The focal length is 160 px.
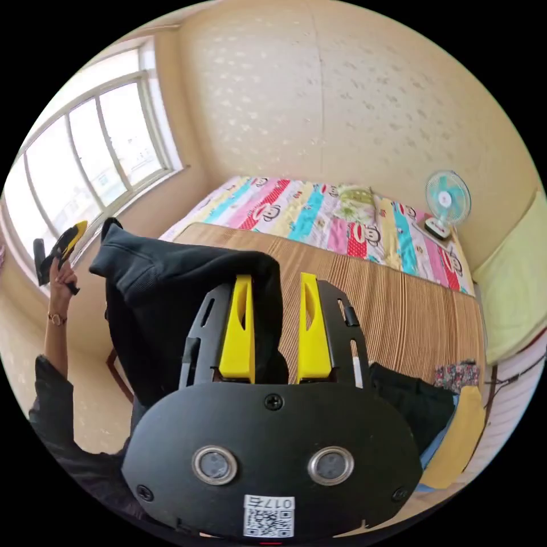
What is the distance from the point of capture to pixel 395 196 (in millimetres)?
941

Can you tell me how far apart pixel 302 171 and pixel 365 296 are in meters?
1.159

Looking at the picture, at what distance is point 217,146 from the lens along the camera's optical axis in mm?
1234

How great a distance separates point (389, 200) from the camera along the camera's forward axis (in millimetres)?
967

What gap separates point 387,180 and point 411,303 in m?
0.956

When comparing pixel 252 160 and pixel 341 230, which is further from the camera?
pixel 252 160

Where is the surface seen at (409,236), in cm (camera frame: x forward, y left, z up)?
(74.8, -82.6, 26.0)

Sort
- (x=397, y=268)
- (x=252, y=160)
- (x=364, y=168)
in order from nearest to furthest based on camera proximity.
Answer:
(x=397, y=268)
(x=364, y=168)
(x=252, y=160)

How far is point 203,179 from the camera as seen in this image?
153.2cm

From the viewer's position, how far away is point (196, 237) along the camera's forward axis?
934 mm

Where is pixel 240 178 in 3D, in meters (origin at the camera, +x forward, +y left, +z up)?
(1.439, 0.360, 1.039)

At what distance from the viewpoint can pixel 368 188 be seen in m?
0.991

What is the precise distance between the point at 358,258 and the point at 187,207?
1.752 m

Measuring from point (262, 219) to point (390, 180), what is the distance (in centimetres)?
101.8

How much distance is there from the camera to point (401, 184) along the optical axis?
84.4cm

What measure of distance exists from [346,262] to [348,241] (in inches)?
6.17

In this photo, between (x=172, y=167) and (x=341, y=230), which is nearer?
(x=341, y=230)

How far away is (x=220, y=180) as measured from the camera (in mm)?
1592

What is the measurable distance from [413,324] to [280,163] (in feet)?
4.877

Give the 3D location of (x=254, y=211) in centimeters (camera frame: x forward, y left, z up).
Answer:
(102.2, 13.6, 45.8)

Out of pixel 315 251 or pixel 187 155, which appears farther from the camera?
pixel 187 155

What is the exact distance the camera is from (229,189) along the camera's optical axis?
131.1 centimetres

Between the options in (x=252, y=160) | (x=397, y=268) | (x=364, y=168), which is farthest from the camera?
(x=252, y=160)
